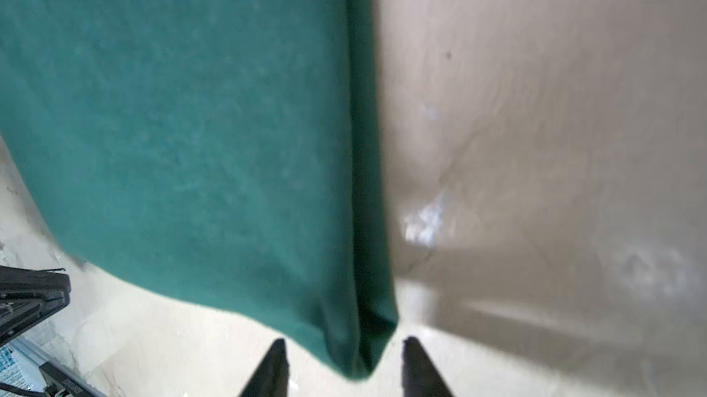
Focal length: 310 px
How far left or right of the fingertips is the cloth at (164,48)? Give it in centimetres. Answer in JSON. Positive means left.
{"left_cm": 5}

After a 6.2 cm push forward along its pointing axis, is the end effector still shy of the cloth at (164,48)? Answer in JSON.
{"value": false}

